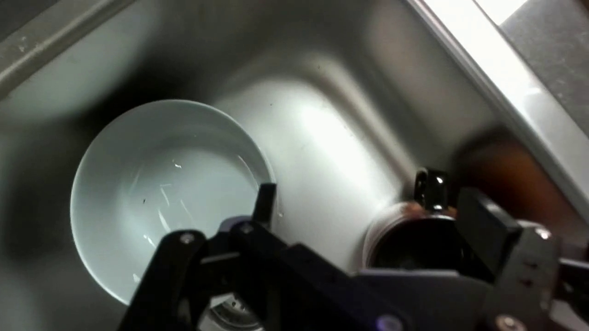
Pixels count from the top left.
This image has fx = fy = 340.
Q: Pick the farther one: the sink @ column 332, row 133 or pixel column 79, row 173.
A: the sink @ column 332, row 133
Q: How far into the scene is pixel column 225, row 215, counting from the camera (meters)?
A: ~0.344 meters
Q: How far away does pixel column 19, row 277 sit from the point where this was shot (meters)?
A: ~0.279 meters
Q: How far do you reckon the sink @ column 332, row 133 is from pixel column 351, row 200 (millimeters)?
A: ~71 millimeters
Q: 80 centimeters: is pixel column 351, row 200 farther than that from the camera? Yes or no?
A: no
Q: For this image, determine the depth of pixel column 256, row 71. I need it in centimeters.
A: ~34.7 centimeters
